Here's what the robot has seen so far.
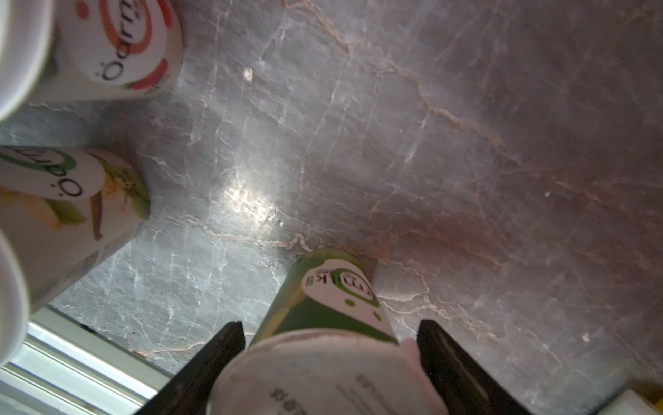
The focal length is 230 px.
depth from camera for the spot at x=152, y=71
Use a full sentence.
Measured from the camera, the spot at x=152, y=71 is 8.9 centimeters away.
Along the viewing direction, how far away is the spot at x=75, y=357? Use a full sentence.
The range from the camera to the spot at x=75, y=357 is 15.2 centimeters.
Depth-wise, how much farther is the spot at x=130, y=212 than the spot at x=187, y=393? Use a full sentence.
How much farther the spot at x=130, y=212 is than the spot at x=187, y=393 from the camera: 4.5 centimeters.
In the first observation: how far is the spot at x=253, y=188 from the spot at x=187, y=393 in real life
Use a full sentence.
The distance separating the spot at x=187, y=393 and the spot at x=253, y=188 is roughly 7.9 centimeters.
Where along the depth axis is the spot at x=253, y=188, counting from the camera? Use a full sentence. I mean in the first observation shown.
From the look of it, the spot at x=253, y=188 is 11.9 centimeters from the camera.
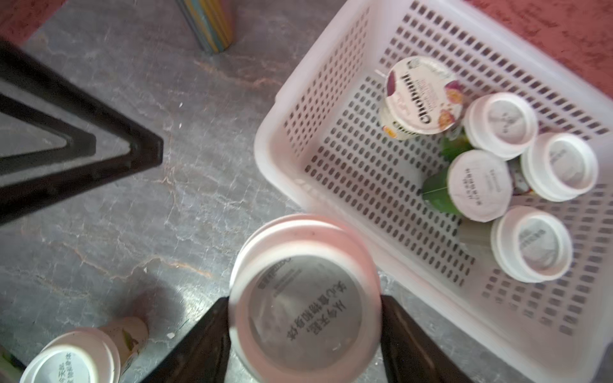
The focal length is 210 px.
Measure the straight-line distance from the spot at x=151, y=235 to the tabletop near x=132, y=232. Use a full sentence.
Measured in 3D, the distance from the spot at x=151, y=235 to the tabletop near x=132, y=232 is 2.3 centimeters.
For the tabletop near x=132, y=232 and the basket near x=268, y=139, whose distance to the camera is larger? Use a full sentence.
Between the tabletop near x=132, y=232 and the basket near x=268, y=139, the object deeper in the scene is the tabletop.
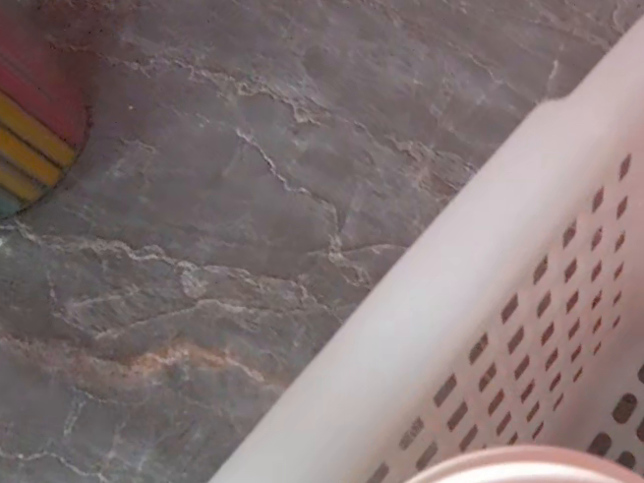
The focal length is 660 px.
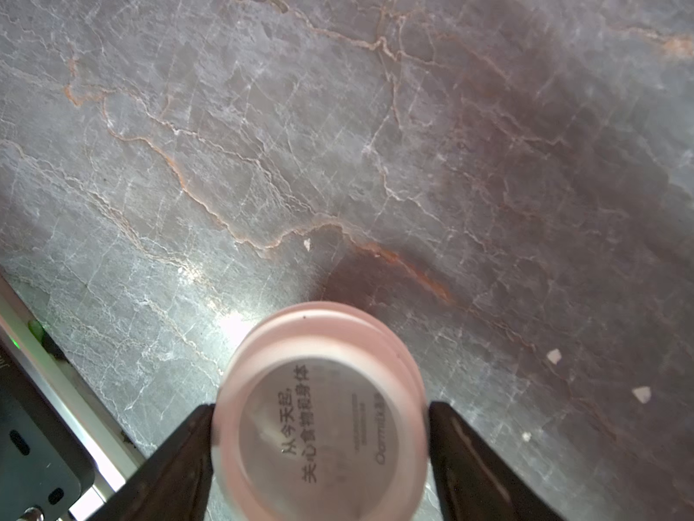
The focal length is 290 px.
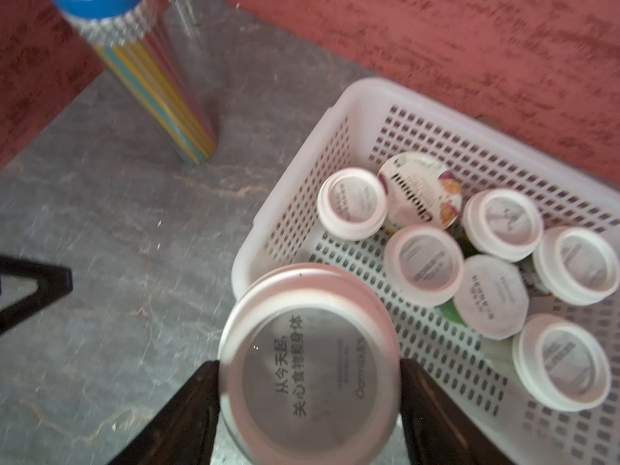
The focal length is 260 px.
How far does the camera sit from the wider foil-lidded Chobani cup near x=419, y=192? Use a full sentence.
Along the camera's viewing axis, the wider foil-lidded Chobani cup near x=419, y=192 is 29.7 centimeters out.
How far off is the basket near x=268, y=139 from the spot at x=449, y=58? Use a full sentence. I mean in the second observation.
The 3D distance between the spot at x=449, y=58 and the basket near x=268, y=139 comes to 24.8 centimeters.
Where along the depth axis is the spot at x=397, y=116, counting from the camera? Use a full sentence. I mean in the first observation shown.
The camera is separated from the spot at x=397, y=116 by 10.9 centimeters.
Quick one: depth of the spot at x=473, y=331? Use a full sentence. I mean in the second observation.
The distance from the camera to the spot at x=473, y=331 is 18.0 centimeters.
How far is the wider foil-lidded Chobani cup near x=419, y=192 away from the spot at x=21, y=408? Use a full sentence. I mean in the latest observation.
Taking depth into account, the wider foil-lidded Chobani cup near x=419, y=192 and the spot at x=21, y=408 are 48.1 centimeters apart.
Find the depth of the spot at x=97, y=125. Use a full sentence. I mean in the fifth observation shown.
The distance between the camera and the spot at x=97, y=125 comes out to 37.9 centimeters.
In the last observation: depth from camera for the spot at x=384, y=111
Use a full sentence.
The photo places the spot at x=384, y=111 at a depth of 29.8 centimeters.
